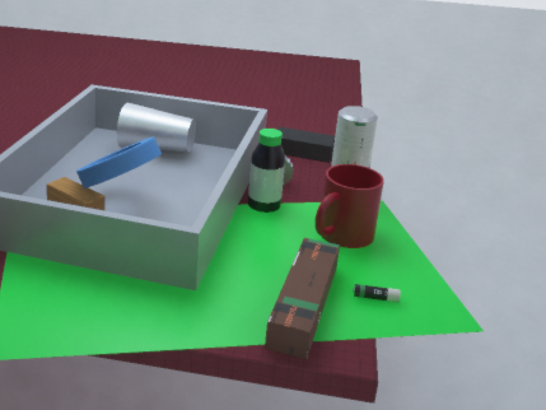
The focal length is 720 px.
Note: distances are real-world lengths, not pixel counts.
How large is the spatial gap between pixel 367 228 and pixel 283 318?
23.6cm

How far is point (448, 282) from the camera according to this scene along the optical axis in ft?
6.580

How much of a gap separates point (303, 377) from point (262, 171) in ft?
1.053

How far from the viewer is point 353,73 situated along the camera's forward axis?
158.5 cm

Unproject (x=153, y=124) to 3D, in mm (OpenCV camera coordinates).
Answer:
(-182, -123, 1088)

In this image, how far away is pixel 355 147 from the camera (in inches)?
39.02

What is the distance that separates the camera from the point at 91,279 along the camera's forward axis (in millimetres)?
824

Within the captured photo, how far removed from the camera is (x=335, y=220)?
3.049ft

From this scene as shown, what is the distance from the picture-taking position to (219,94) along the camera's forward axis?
1398 mm

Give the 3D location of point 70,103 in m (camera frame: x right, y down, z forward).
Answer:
(-0.314, -0.156, 1.092)

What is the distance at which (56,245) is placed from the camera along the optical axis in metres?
0.835

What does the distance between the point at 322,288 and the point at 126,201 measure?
329 millimetres

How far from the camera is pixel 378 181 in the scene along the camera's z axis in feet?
3.101

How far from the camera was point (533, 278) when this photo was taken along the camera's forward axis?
2.065 m

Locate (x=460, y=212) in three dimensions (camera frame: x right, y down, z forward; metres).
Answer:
(0.585, 0.018, 2.365)
